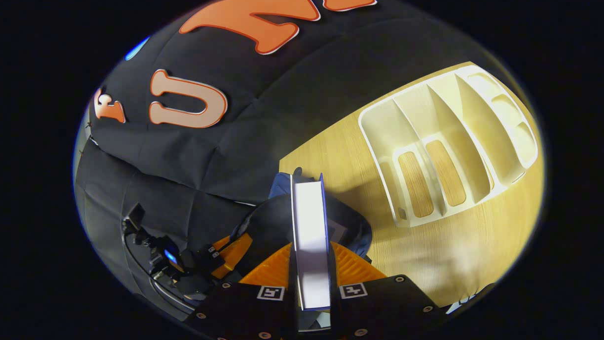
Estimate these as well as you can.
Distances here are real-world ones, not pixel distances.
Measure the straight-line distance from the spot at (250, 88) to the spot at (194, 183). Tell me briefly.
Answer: approx 601 mm
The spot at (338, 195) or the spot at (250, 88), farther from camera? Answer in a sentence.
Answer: The spot at (338, 195) is more distant.
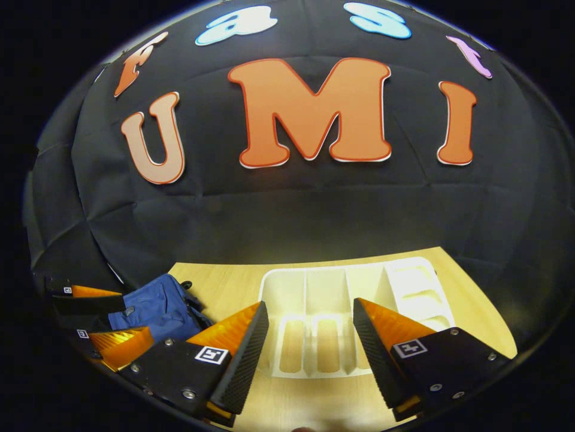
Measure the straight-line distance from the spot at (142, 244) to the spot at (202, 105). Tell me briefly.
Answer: approx 681 mm
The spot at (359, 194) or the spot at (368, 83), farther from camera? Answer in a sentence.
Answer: The spot at (359, 194) is more distant.
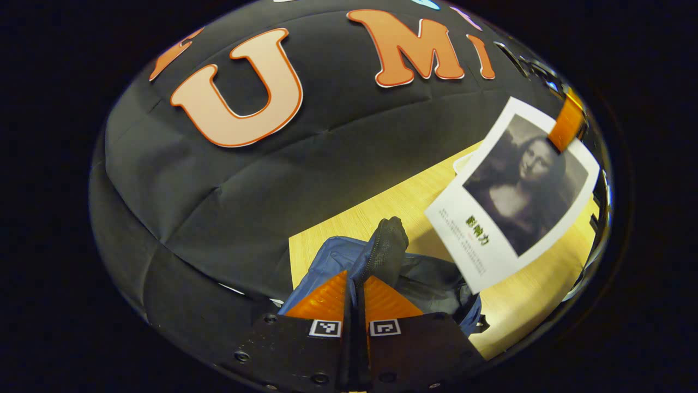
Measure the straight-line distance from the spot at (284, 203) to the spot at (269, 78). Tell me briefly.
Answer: approx 413 mm
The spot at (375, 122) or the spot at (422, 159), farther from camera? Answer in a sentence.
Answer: The spot at (422, 159) is more distant.
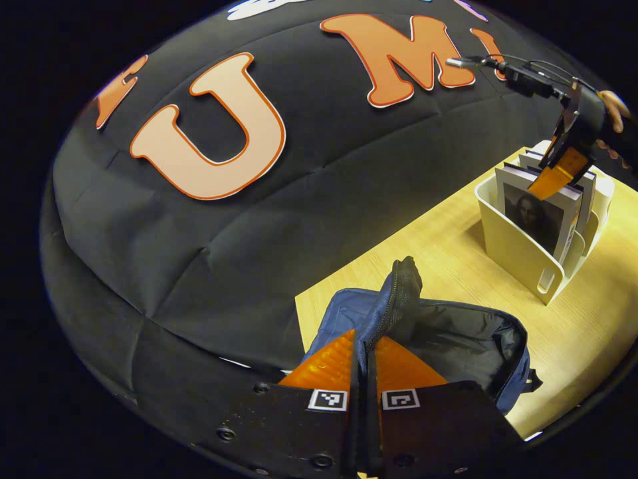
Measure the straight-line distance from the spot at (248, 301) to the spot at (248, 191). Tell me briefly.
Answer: approx 367 mm
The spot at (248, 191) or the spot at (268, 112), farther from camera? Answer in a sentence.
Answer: The spot at (248, 191) is more distant.
